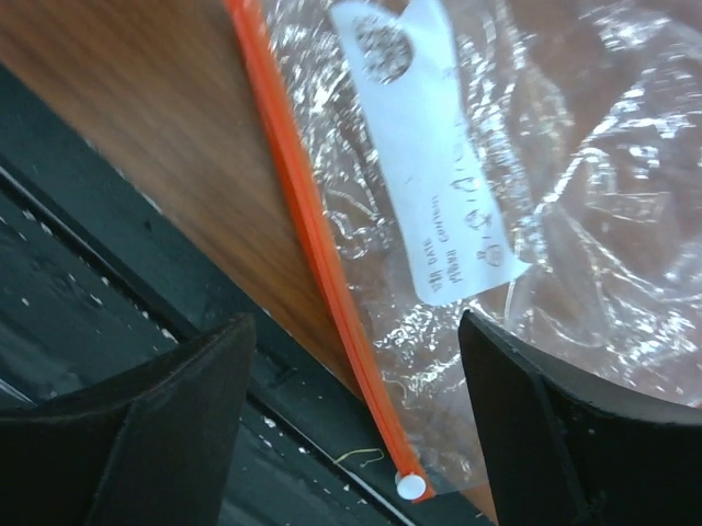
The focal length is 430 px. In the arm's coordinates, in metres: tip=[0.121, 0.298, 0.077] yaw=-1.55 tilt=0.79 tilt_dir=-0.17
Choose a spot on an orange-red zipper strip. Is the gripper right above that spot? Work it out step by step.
Orange-red zipper strip: at (291, 158)
Spot straight below the gripper: (337, 299)
Gap right in the picture ≈ -0.020 m
Gap up in the picture ≈ 0.060 m
Picture right, in the arm's axes = (cos(yaw), sin(yaw)) = (cos(-1.55), sin(-1.55)) = (0.021, -1.000)
Picture up, in the arm's axes = (-sin(yaw), cos(yaw)) = (1.000, 0.021)
Move = gap right × picture right + gap up × picture up = -0.020 × (0.021, -1.000) + 0.060 × (1.000, 0.021) = (0.060, 0.021) m
Goal = tip + move = (0.121, 0.298) + (0.060, 0.021) = (0.181, 0.319) m
Length of the move = √(0.060² + 0.021²) = 0.064 m
Lined up (within 0.02 m)? 0.064 ≥ 0.02, so no
